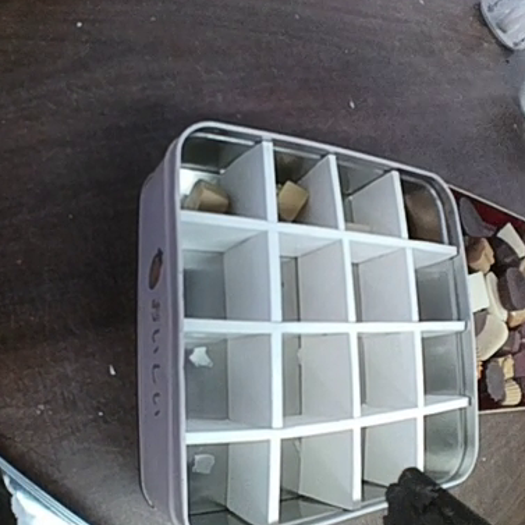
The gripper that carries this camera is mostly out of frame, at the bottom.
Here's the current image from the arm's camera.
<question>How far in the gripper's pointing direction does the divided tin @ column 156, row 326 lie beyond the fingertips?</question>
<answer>10.5 cm</answer>
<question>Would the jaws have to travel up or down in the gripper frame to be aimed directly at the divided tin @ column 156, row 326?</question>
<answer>down</answer>
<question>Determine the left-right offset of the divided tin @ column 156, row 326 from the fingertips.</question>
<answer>1.9 cm to the left</answer>
